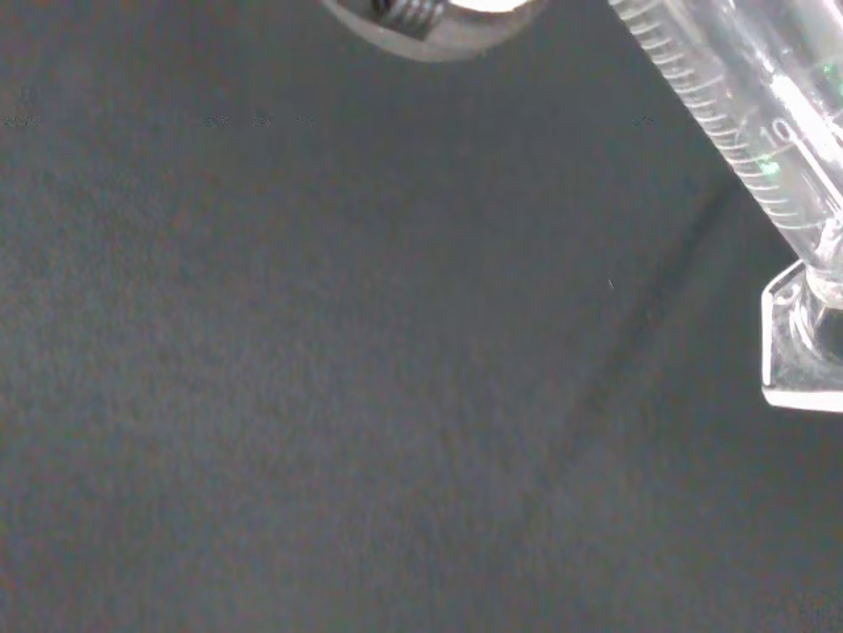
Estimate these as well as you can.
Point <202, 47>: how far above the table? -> Measured up from the table, point <202, 47> is at 0 mm.
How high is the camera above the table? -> The lens's height over the table is 295 mm.
